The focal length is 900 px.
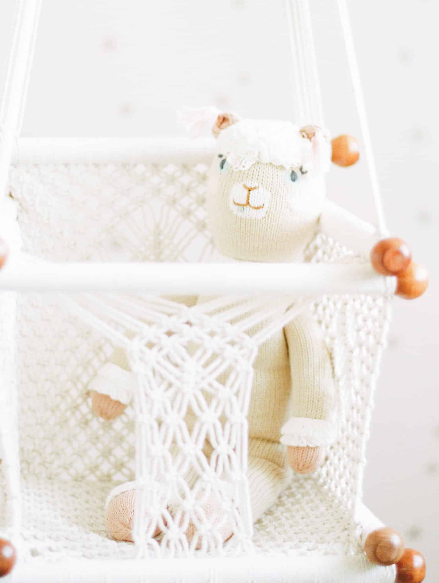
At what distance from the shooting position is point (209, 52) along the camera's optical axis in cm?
124

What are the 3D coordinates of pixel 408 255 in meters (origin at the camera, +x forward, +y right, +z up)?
(0.68, 0.14, 0.03)

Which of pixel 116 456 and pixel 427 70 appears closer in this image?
pixel 116 456

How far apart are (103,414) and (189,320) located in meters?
0.25

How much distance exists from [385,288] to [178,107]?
635 millimetres

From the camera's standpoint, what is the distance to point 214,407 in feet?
2.46

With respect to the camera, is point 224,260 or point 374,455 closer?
point 224,260

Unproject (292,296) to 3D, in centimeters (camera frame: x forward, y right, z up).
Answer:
(71, 6, 0)

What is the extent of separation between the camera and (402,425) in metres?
1.34

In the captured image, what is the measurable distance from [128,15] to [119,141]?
31 centimetres

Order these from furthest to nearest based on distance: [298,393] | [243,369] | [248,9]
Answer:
[248,9] > [298,393] > [243,369]

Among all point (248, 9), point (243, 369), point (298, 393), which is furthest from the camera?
point (248, 9)

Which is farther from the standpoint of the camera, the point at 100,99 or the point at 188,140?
the point at 100,99

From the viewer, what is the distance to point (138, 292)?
68 centimetres

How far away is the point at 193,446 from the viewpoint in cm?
75

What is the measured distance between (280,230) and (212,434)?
0.23 m

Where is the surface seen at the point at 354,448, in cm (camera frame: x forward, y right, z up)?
(82, 12, -14)

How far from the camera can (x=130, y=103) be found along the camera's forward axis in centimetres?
124

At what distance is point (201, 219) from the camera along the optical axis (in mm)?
1045

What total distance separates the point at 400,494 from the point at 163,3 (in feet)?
2.60

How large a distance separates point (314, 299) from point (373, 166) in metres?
0.13

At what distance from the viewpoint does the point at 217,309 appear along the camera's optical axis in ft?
2.56

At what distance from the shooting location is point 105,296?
2.44ft
